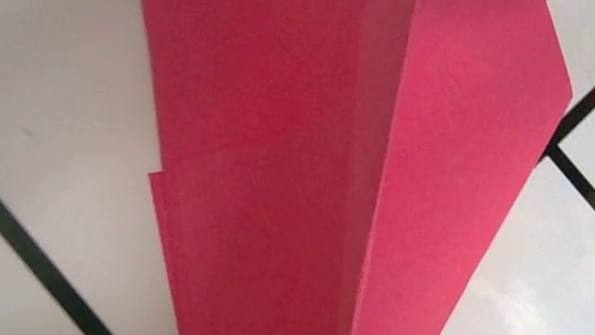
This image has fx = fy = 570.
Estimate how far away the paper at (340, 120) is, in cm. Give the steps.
Physical size ≈ 9.3 cm
Edges: (160, 135), (564, 102)
Size in pixels = √((564 − 160)² + (135 − 102)²) = 405 px
Depth = focal length × physical size / size in pixels = 570 × 9.3 / 405 = 13.1 cm
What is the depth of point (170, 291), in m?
0.11
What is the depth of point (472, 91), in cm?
13.0
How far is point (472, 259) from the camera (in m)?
0.12
